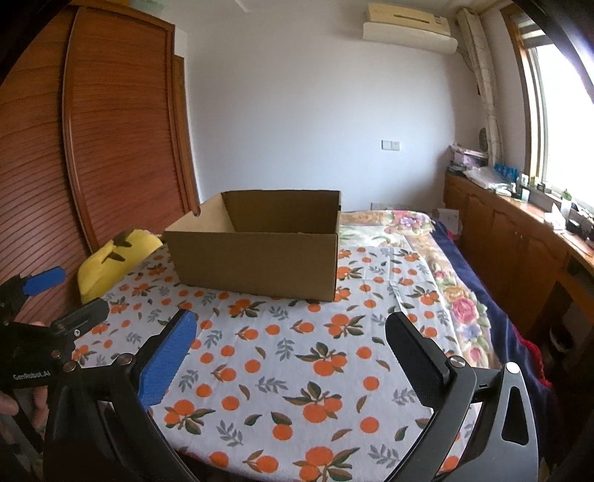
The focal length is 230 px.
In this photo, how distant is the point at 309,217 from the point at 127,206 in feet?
2.750

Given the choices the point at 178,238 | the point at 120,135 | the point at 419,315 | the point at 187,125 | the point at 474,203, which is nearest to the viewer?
the point at 419,315

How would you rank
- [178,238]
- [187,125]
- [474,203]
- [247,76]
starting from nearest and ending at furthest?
[178,238]
[474,203]
[247,76]
[187,125]

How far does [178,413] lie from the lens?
0.627 feet

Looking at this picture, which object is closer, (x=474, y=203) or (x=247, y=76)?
(x=474, y=203)

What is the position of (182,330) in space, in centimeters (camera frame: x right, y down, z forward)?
(-5.1, 4.0, 9.3)

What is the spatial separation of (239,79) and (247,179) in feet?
3.437

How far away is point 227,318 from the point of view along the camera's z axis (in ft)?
1.125

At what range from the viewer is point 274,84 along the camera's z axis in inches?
67.72

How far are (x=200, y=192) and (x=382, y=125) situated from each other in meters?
1.996

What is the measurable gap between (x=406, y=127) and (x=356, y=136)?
0.491 metres

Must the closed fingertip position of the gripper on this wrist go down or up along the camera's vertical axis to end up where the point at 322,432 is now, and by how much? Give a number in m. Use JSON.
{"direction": "down", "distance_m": 0.160}

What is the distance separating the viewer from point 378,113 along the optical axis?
5.531 feet

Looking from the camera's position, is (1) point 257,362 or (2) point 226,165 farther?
(2) point 226,165

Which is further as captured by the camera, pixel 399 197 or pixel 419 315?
pixel 399 197

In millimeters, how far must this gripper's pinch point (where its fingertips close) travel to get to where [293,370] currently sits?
174

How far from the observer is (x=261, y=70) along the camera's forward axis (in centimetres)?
166.1

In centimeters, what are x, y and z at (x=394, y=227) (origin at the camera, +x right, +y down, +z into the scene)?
(58.4, -9.9, 120.8)

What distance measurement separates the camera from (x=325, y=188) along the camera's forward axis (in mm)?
2121

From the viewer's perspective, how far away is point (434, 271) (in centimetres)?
79.6

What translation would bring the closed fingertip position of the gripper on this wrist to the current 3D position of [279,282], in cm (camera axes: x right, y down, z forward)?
(-2.0, 2.4, 23.5)

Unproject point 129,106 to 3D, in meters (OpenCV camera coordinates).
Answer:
(-0.756, -0.649, 0.717)

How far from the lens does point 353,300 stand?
363 mm

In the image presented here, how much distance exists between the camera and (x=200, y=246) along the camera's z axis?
0.361m

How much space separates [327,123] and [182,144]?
1.277 meters

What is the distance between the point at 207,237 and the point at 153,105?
1.071 meters

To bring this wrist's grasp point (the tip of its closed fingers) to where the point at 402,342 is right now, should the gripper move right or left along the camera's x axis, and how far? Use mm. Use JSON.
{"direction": "right", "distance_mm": 49}
